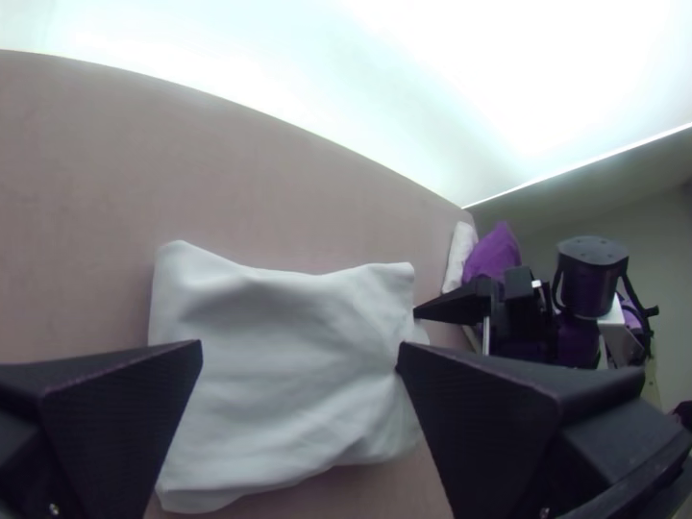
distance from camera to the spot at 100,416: 4.7 cm
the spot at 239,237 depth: 27.8 cm
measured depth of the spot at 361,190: 45.3 cm
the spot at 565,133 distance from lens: 72.8 cm
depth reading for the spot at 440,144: 73.0 cm
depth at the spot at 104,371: 5.0 cm
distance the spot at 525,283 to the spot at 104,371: 28.6 cm
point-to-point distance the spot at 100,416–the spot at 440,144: 79.6 cm
